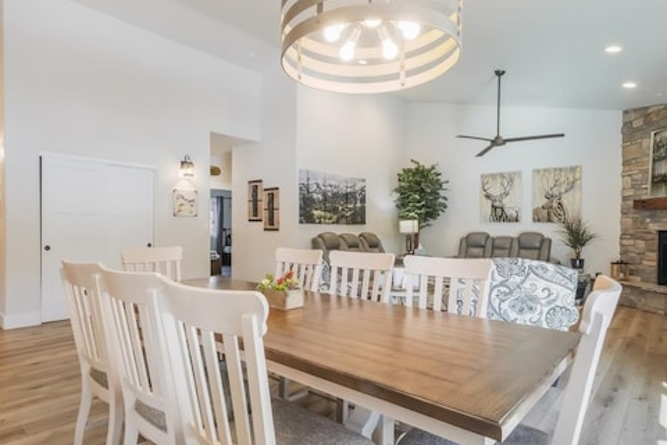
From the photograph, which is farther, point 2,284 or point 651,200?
point 651,200

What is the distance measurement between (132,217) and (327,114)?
141 inches

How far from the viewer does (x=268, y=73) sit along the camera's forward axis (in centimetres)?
680

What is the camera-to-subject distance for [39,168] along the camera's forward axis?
4.27m

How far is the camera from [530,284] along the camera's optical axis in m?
3.05

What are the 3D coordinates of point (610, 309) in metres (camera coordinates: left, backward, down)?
(-0.73, -1.14, 0.23)

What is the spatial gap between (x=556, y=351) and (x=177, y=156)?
5407 millimetres

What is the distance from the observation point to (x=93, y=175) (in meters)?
4.73

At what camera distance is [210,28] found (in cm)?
524

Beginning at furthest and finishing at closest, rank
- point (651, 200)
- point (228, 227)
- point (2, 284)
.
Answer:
1. point (228, 227)
2. point (651, 200)
3. point (2, 284)

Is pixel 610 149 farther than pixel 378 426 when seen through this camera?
Yes

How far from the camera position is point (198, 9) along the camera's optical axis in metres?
4.65

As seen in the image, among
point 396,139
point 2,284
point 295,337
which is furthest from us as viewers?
point 396,139

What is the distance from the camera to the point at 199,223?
19.4ft

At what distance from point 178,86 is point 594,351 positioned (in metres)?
5.93

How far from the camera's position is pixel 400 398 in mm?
983

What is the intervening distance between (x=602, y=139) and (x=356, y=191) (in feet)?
12.9

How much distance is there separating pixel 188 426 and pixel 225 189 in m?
10.0

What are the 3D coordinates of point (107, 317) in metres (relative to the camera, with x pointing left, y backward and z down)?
(0.88, -1.48, 0.37)

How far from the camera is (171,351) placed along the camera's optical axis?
107 cm

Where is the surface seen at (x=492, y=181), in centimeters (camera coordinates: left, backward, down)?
(-289, -777, -74)

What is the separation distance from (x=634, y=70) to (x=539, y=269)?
3.50 meters

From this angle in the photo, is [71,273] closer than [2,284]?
Yes
